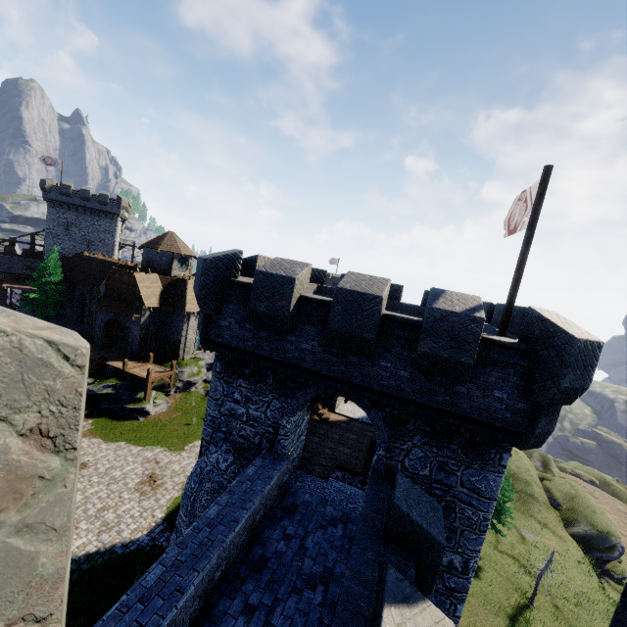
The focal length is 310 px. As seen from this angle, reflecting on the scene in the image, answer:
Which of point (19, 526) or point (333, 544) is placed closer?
point (19, 526)

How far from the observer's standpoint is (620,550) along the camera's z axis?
102 ft

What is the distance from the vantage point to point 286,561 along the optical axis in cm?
800

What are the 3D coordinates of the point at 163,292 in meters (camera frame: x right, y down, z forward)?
(-16.83, -2.36, 35.09)

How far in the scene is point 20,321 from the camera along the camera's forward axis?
70cm

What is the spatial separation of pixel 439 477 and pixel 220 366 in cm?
788

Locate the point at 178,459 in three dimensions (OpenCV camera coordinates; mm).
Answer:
(-10823, 11767, 25188)

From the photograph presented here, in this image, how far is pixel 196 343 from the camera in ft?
124

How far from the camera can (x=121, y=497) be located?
2058 cm

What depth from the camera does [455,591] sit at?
9.26 m

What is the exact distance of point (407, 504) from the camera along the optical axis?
23.6ft

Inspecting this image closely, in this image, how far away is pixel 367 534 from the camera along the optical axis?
23.7ft

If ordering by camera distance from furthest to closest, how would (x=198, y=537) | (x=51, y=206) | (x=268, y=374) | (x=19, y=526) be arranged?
(x=51, y=206)
(x=268, y=374)
(x=198, y=537)
(x=19, y=526)

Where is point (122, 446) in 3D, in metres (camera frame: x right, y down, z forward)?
(-15.49, 10.79, 25.48)

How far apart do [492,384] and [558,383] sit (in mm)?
1382

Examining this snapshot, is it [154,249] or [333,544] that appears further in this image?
[154,249]

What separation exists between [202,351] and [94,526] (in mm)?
21919

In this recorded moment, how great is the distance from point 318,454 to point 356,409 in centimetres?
612

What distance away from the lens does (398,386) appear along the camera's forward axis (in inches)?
350

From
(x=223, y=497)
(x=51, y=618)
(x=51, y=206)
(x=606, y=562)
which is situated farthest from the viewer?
(x=51, y=206)

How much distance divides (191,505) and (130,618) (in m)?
6.10

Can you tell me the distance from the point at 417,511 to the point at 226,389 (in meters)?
7.10

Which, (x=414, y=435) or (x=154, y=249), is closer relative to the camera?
(x=414, y=435)
